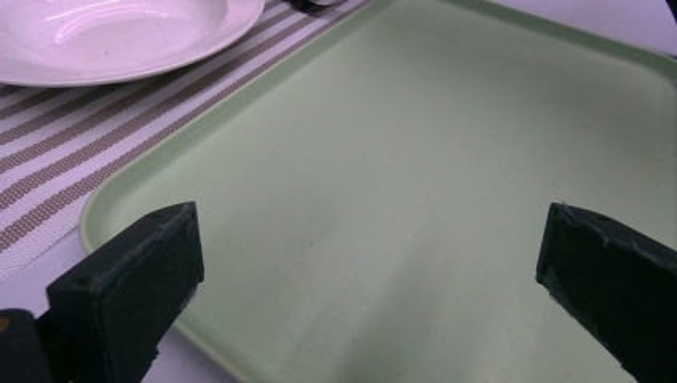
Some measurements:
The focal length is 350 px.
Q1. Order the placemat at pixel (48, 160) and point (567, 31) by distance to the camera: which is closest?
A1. placemat at pixel (48, 160)

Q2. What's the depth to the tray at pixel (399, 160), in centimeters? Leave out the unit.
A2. 21.1

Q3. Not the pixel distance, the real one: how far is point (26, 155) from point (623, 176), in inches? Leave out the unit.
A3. 14.1

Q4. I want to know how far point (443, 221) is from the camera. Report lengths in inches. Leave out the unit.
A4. 7.3

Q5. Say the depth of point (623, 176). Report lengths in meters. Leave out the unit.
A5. 0.217

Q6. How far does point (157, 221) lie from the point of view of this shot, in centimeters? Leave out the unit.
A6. 7.6

